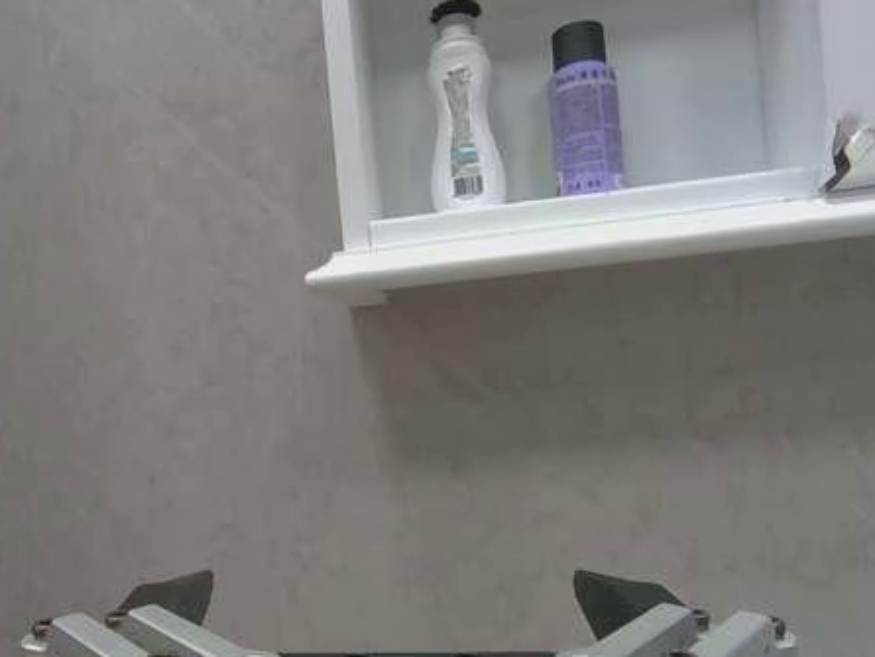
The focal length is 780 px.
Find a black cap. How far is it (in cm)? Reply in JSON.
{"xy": [581, 42], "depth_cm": 50.0}
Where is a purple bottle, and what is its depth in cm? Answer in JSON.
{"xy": [584, 130], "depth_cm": 49.9}
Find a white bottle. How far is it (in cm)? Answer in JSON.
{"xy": [466, 179], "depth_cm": 50.8}
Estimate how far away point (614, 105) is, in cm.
50.2
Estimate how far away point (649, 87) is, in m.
0.540
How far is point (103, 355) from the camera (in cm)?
63.5
